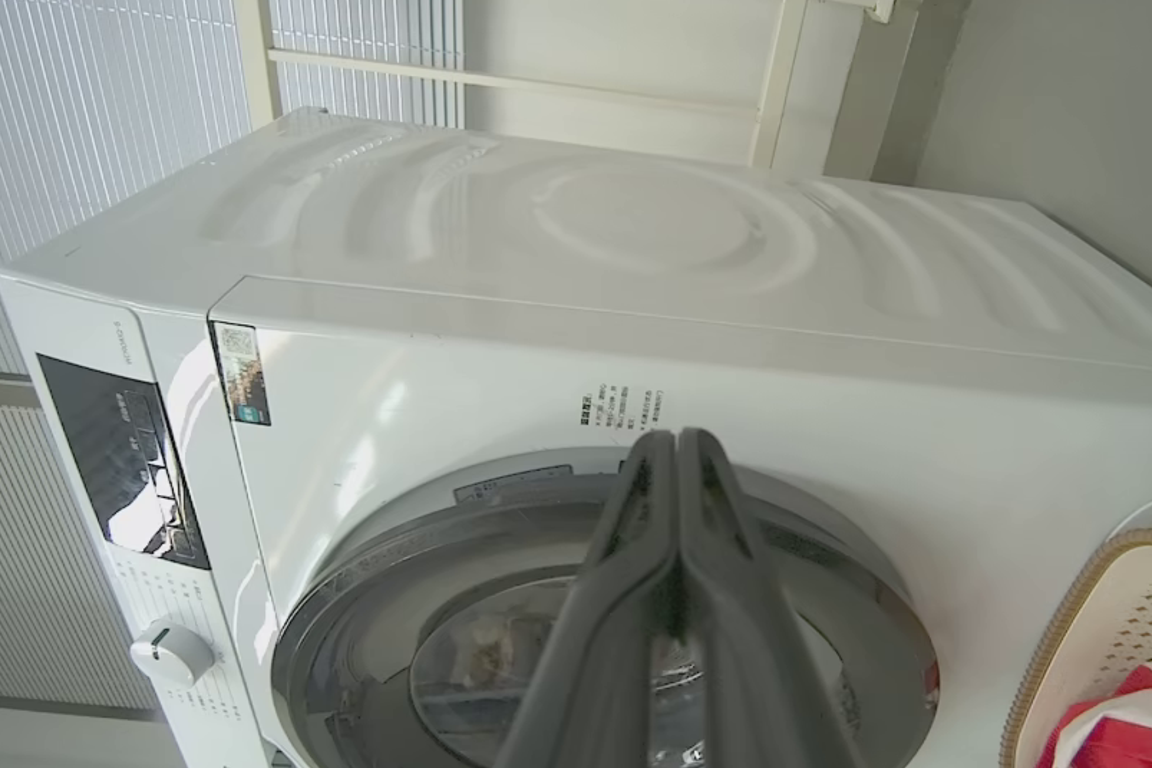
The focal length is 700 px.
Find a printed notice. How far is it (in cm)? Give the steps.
Location: (620, 406)
Edge pixels: (580, 404), (663, 411)
Apparent span = sqrt((663 - 580)**2 + (411 - 404)**2) = 83 px
True span ~ 4.8 cm
Distance from the camera = focal length * true span / apparent span = 700 * 4.8 / 83 = 40.5 cm
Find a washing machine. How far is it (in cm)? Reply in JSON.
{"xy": [365, 335], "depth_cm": 38.8}
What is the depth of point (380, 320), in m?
0.40
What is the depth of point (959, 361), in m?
0.43
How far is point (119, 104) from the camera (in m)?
1.21
